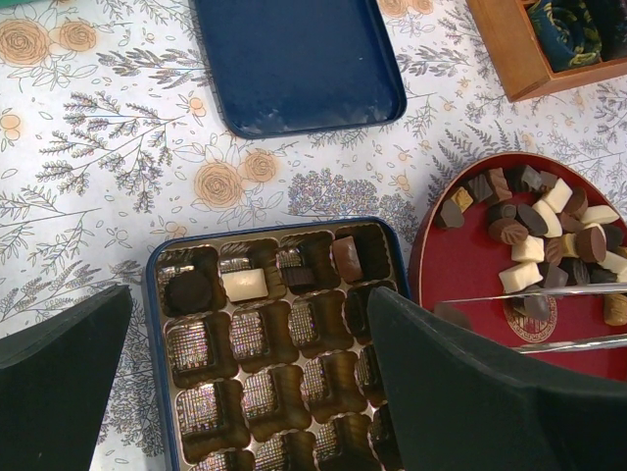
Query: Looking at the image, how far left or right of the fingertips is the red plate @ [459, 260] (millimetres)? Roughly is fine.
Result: right: 194
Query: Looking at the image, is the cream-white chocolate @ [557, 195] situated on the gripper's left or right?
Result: right
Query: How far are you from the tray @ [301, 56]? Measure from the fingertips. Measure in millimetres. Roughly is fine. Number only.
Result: 307
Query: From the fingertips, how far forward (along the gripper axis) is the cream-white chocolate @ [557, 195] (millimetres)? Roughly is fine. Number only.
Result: 231
